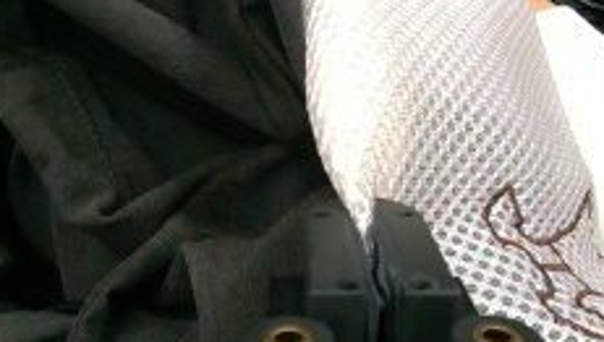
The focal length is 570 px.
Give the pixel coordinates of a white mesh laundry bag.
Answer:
(487,129)

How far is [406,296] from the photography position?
7.5 centimetres

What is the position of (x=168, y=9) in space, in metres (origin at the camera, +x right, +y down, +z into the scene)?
(-0.039, -0.047, 0.170)

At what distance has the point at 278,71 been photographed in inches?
6.55

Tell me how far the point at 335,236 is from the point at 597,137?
0.30 m

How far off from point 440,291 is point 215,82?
11.1 cm

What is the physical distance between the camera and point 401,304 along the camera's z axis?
76 mm

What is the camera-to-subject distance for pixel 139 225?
16.9 cm

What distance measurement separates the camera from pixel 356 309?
0.08 meters

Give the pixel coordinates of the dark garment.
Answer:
(71, 155)

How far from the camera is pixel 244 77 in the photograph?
17.1cm

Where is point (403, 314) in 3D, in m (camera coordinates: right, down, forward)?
(0.014, 0.019, 0.075)

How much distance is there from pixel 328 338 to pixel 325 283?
0.01m

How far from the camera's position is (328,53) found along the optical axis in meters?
0.15

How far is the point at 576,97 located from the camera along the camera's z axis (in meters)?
0.35
